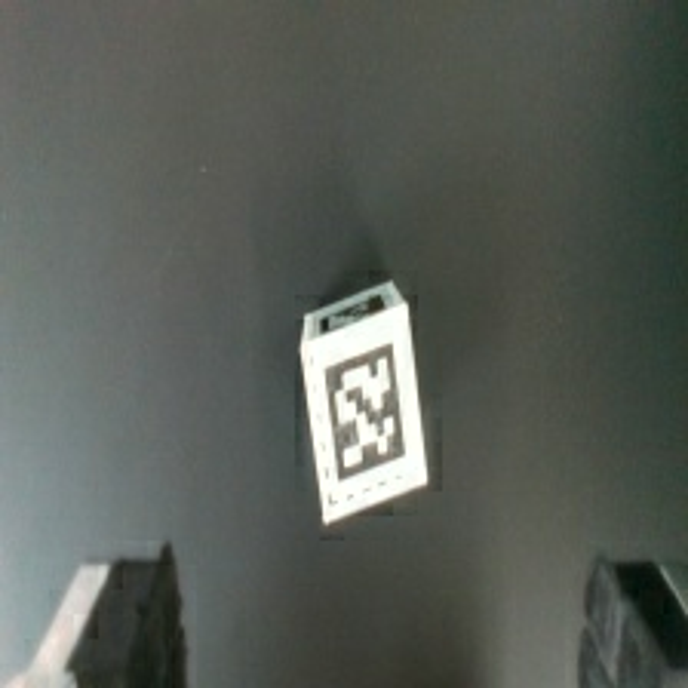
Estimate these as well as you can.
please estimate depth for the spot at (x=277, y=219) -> ~16.3 cm
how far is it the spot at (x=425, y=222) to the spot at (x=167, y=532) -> ~10.9 cm
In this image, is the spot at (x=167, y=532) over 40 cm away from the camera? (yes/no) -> No
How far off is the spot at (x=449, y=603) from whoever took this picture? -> ~17.9 cm
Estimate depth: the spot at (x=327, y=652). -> ~17.8 cm
